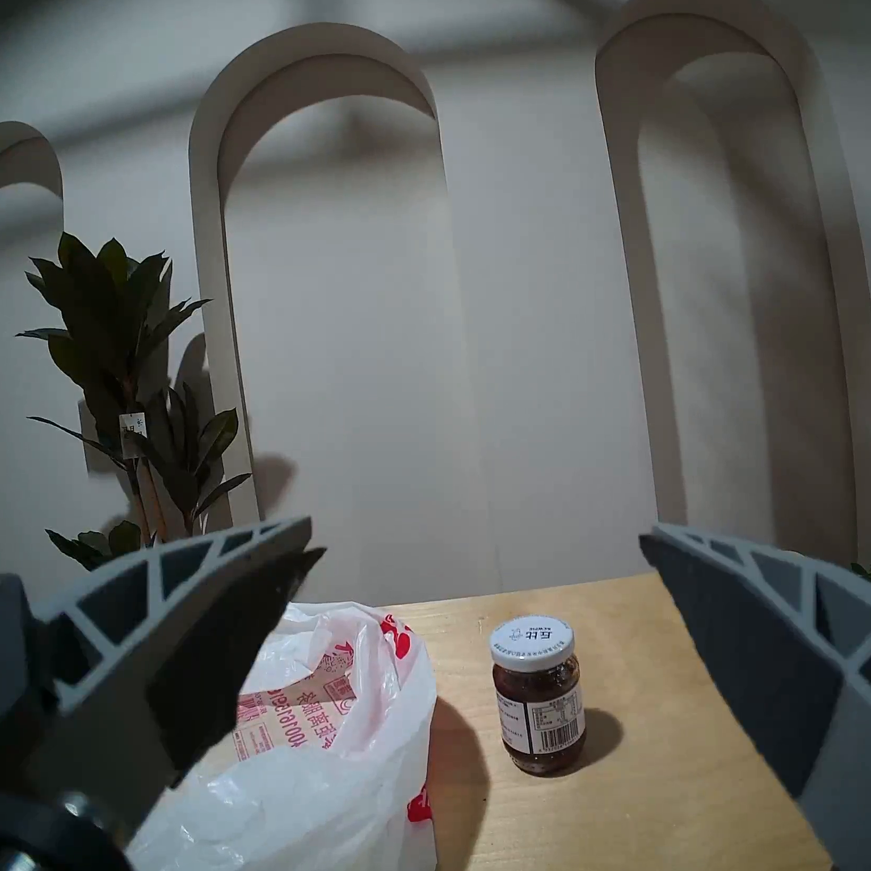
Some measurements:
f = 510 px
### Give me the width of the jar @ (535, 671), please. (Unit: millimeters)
54 mm

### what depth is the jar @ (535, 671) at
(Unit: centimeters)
30.5 cm

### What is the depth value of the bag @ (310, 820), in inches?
8.0 in

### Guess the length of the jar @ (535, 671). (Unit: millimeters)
103 mm

